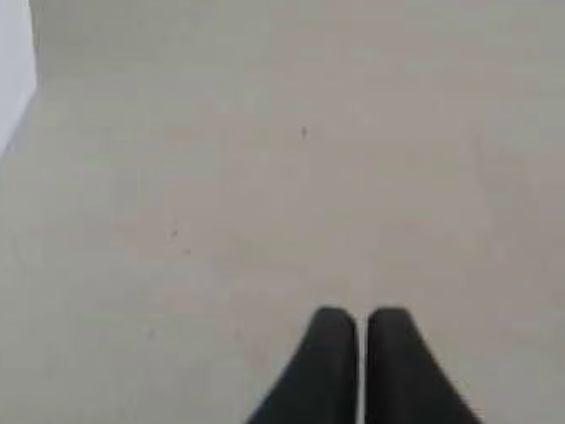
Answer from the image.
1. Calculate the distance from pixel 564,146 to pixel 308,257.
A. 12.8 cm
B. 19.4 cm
B.
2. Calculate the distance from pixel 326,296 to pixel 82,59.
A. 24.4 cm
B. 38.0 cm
A.
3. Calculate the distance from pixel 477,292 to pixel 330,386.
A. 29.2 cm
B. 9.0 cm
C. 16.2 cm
A.
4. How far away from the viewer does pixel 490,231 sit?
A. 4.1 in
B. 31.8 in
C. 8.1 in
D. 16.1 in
D.
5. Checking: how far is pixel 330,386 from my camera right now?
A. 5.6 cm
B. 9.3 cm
B.
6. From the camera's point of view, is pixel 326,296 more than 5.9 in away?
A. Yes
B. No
A.
